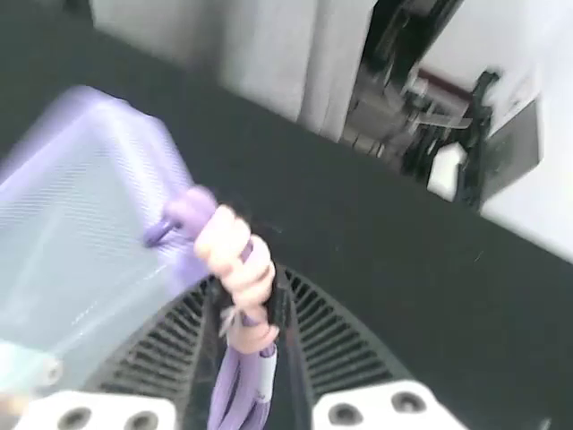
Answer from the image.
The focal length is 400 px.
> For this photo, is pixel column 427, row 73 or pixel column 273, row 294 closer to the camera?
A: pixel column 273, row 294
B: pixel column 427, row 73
A
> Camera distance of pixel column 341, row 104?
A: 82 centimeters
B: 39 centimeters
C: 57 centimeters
C
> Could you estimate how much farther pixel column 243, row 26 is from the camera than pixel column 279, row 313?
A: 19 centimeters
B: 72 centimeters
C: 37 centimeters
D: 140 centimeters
C
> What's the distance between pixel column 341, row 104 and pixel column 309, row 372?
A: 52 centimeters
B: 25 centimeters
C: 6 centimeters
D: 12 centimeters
A
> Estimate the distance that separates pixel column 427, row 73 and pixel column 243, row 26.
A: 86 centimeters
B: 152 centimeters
A
